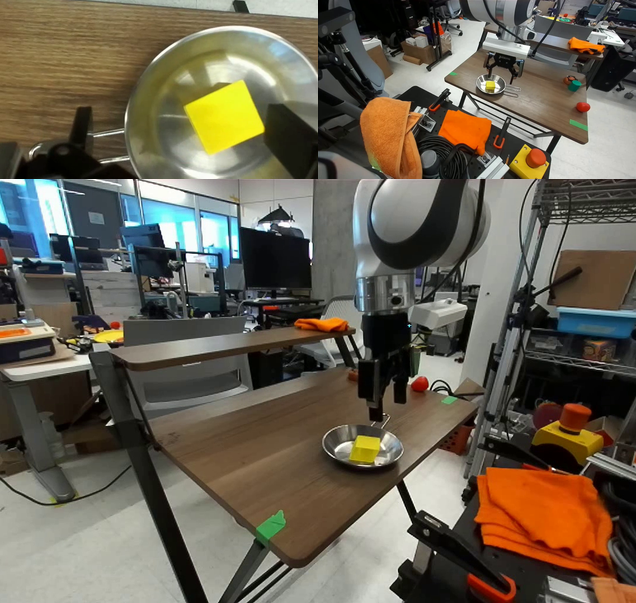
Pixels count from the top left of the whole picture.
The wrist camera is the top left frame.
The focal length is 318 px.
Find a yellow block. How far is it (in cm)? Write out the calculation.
Pixel: (224, 116)
Edges: (195, 131), (254, 104)
Apparent span = sqrt((254 - 195)**2 + (131 - 104)**2) = 65 px
True span ~ 4.2 cm
Depth = focal length * true span / apparent span = 318 * 4.2 / 65 = 20.5 cm
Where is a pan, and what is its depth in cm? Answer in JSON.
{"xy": [296, 72], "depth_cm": 22.0}
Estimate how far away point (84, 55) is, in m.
0.23
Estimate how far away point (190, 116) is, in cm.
21.3
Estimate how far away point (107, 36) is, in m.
0.23
